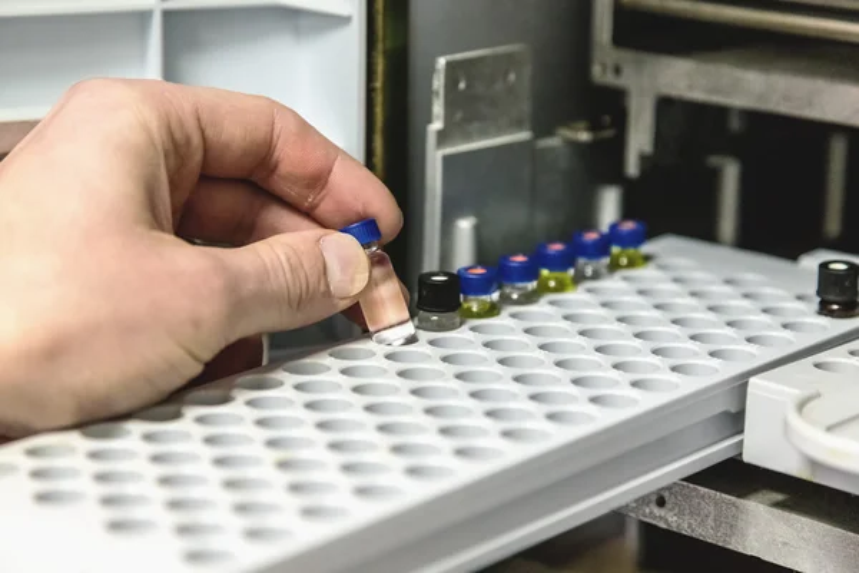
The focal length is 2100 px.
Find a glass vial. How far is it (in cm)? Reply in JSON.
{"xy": [381, 291], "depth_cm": 55.1}
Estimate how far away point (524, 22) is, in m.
0.64
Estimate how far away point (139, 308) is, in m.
0.49
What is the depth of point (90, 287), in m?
0.48
